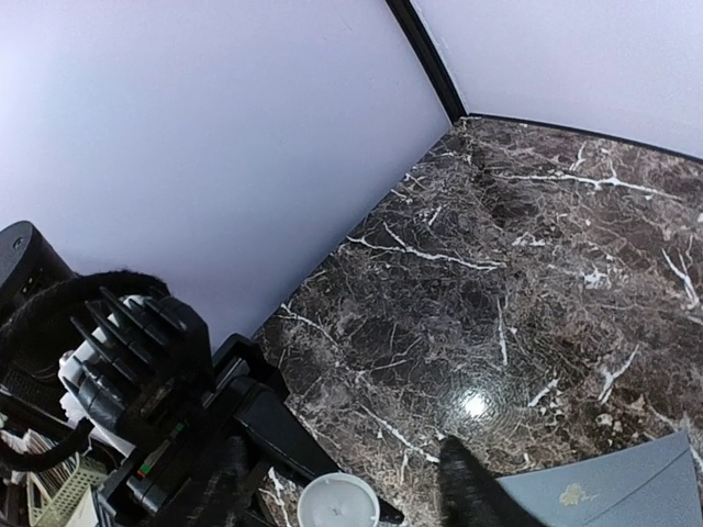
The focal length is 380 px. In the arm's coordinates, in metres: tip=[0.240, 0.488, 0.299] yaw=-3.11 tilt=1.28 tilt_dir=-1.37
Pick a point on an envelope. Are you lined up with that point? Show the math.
Envelope: at (635, 472)
Where the gripper would land if lowered vertically: (500, 516)
Error right in the image: about 0.128 m
Error up in the image: about 0.001 m
Image right, in the arm's axes = (cos(yaw), sin(yaw)) = (cos(-3.11), sin(-3.11)) = (-1.000, -0.032)
Image up, in the arm's axes = (-sin(yaw), cos(yaw)) = (0.032, -1.000)
Move = error right * image right + error up * image up = 0.128 * (-1.000, -0.032) + 0.001 * (0.032, -1.000) = (-0.128, -0.005) m
New position = tip + move = (0.240, 0.488) + (-0.128, -0.005) = (0.112, 0.483) m
Distance to move = sqrt((-0.128)^2 + (-0.005)^2) = 0.128 m
Lined up (within 0.02 m)? 0.128 >= 0.02, so no
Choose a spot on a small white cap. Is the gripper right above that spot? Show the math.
Small white cap: at (337, 500)
Where the gripper would land if lowered vertically: (500, 516)
Error right in the image: about -0.001 m
Error up in the image: about -0.012 m, after correcting for the viewing angle (in raw pixels, the point is above the landing spot)
Image right, in the arm's axes = (cos(yaw), sin(yaw)) = (cos(-3.11), sin(-3.11)) = (-1.000, -0.032)
Image up, in the arm's axes = (-sin(yaw), cos(yaw)) = (0.032, -1.000)
Move = error right * image right + error up * image up = -0.001 * (-1.000, -0.032) + (-0.012) * (0.032, -1.000) = (0.001, 0.012) m
New position = tip + move = (0.240, 0.488) + (0.001, 0.012) = (0.241, 0.500) m
Distance to move = sqrt(0.001^2 + 0.012^2) = 0.012 m
Lined up (within 0.02 m)? 0.012 < 0.02, so yes
